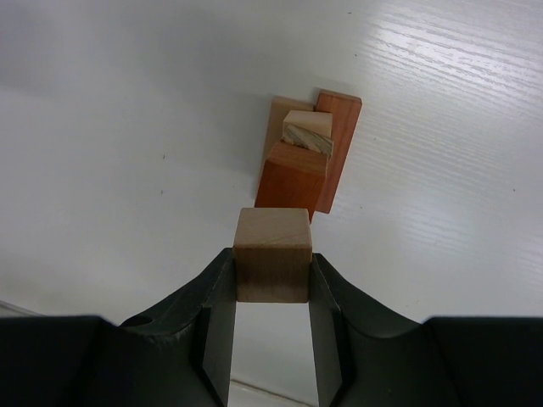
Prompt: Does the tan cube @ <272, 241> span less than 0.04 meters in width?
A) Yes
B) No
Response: A) Yes

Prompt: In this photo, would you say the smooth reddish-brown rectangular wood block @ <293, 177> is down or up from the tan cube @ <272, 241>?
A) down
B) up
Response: B) up

